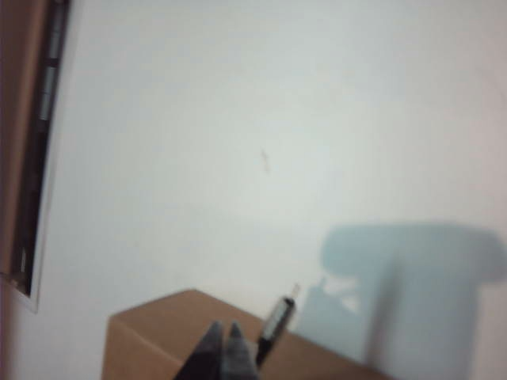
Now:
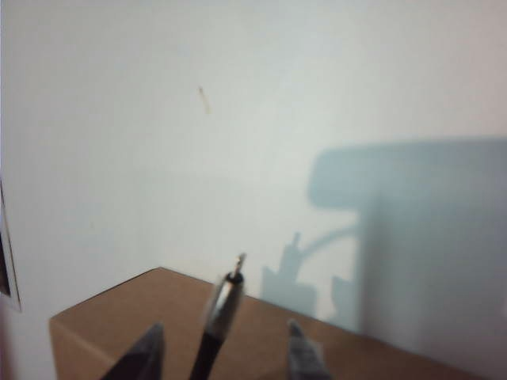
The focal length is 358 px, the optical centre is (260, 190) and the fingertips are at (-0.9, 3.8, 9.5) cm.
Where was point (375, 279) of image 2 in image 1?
[384, 323]
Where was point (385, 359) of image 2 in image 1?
out of view
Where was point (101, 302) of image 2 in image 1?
[152, 309]
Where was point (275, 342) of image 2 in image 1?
[298, 361]
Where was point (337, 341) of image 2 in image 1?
[347, 368]
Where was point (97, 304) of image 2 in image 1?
[149, 310]
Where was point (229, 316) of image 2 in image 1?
[282, 328]
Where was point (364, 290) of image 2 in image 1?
[373, 331]
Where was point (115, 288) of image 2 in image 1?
[161, 300]
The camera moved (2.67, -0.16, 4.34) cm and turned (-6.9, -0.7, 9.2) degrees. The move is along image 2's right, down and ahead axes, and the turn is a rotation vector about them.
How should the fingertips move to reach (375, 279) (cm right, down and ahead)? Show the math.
Match in image 1: (384, 323)
Lens distortion: small
Without the rotation = (384, 323) rotated by (6.9, 0.7, -9.2) degrees = (400, 256)
Disparity in x = 400 − 375 = 25 px
Pixels from centre = 400 − 260 = 140 px
Depth = (focal length × move right − pixels from centre × move ahead) / disparity = (358 × 2.67 − 140 × 4.34) / 25 = (955.86 − 607.6) / 25 = 348.26 / 25 = 13.9 cm
Right of the camera = (x − centre x) × depth / focal length = (375 − 260) × 13.9 / 358 = 4.5 cm
Down from the camera = (y − centre y) × depth / focal length = (279 − 190) × 13.9 / 358 = 3.5 cm
From the fingertips = (right, down, depth) − fingertips = (4.5, 3.5, 13.9) − (-0.9, 3.8, 9.5) = (5.4, -0.3, 4.4) cm
Between the fingers? no
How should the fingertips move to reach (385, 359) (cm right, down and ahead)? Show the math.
Match in image 1: out of view, so can't triangulate
Depth by eye ≈ 13.6 cm
Right of the camera = (x − centre x) × depth / focal length = (385 − 260) × 13.6 / 358 = 4.7 cm
Down from the camera = (y − centre y) × depth / focal length = (359 − 190) × 13.6 / 358 = 6.4 cm
From the fingertips = (right, down, depth) − fingertips = (4.7, 6.4, 13.6) − (-0.9, 3.8, 9.5) = (5.6, 2.6, 4.1) cm
Between the fingers? no
